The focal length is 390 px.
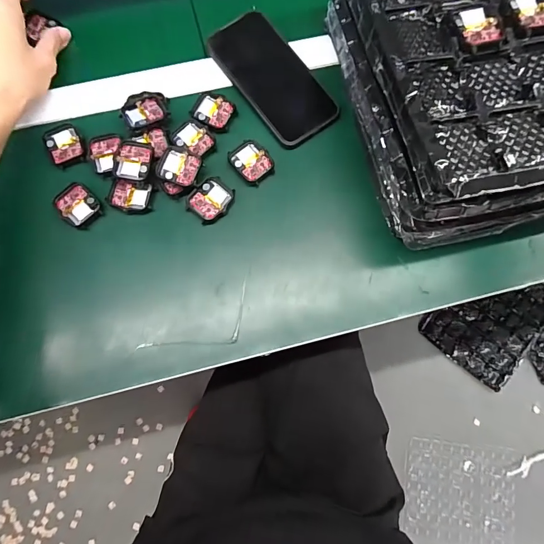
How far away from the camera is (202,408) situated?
1.822ft

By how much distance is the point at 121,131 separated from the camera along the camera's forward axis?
0.41 metres

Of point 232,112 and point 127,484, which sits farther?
point 127,484

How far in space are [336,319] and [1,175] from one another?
0.38m

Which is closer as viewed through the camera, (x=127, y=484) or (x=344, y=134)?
(x=344, y=134)

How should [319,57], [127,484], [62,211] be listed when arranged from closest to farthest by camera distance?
1. [62,211]
2. [319,57]
3. [127,484]

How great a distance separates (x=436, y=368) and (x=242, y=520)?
777 millimetres

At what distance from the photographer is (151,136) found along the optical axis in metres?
0.41

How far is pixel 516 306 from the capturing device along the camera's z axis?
108.5 cm

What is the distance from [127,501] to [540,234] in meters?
1.12

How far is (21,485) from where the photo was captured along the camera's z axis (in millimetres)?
1033

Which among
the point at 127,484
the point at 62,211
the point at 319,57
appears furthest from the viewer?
the point at 127,484

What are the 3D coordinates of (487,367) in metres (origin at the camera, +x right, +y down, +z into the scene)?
(0.597, 0.264, 1.069)

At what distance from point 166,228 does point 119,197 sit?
59mm

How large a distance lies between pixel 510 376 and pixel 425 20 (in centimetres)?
102.8

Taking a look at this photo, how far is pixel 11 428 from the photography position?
1.07 metres

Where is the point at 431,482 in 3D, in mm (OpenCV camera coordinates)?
(418, 551, 1013)

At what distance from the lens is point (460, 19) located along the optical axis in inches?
12.66

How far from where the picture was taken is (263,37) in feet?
1.41

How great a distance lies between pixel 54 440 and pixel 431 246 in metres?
1.12

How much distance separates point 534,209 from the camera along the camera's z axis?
360 mm

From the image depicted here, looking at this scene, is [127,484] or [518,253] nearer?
[518,253]

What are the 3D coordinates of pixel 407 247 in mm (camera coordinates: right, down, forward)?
(141, -25, 403)
